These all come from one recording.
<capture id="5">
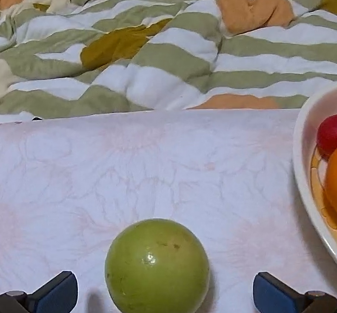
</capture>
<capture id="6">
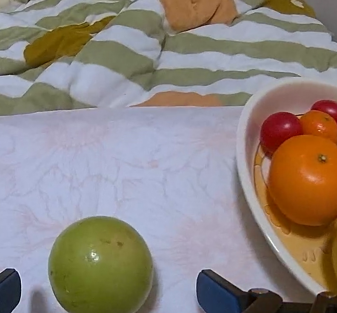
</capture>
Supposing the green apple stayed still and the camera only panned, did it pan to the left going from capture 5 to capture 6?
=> No
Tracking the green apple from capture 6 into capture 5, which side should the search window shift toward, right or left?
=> Right
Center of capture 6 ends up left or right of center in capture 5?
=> Right
